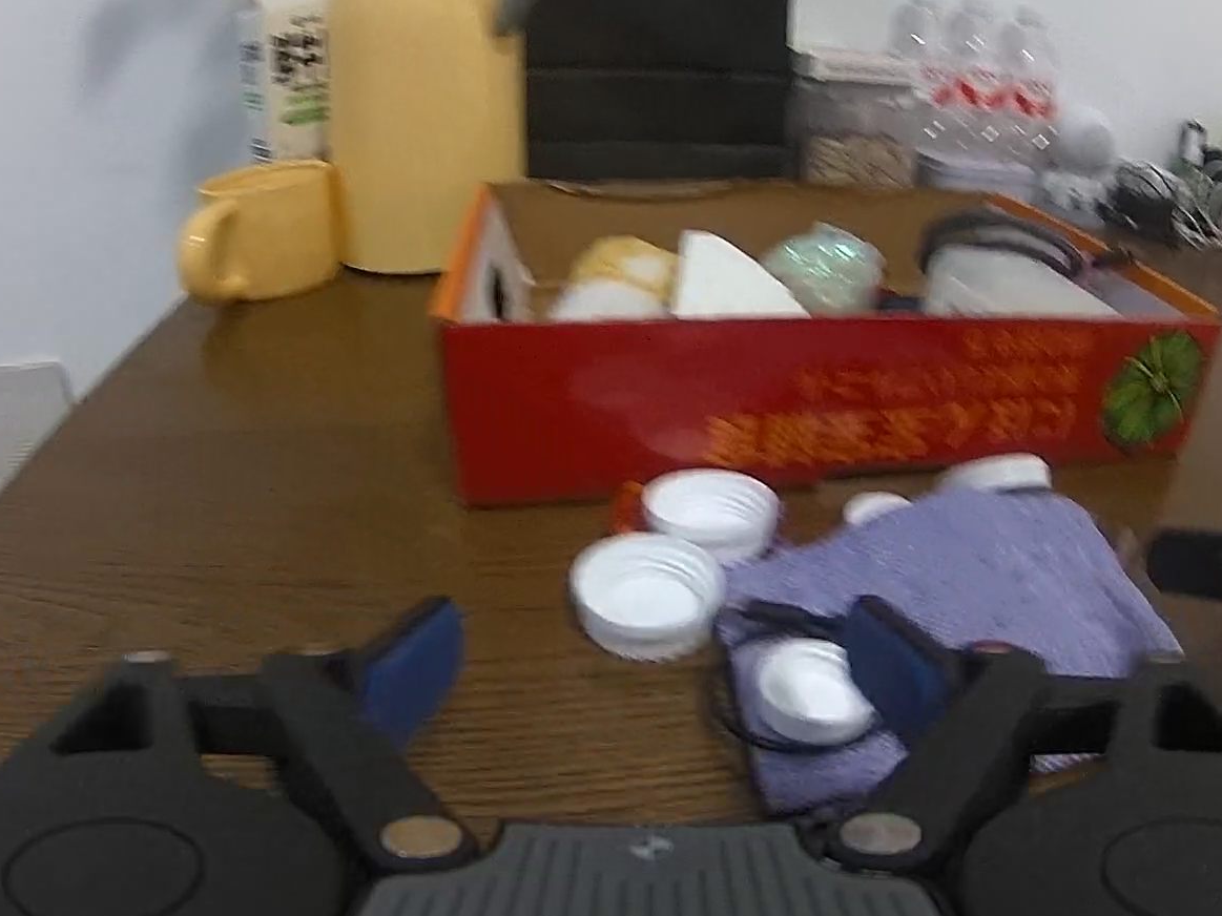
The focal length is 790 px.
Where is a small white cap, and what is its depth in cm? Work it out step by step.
Location: (644, 592)
Edges: (573, 597), (723, 597)
Span in pixels = 723 - 573 = 150 px
Actual span ≈ 4.2 cm
Depth = focal length * actual span / span in pixels = 790 * 4.2 / 150 = 22.1 cm
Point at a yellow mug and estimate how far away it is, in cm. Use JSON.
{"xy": [259, 236], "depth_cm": 44.9}
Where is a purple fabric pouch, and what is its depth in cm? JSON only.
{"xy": [976, 564], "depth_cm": 21.5}
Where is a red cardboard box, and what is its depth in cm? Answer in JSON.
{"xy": [556, 412], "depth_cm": 25.6}
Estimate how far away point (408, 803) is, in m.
0.064
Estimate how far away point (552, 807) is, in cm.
16.9
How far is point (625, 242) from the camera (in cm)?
36.0
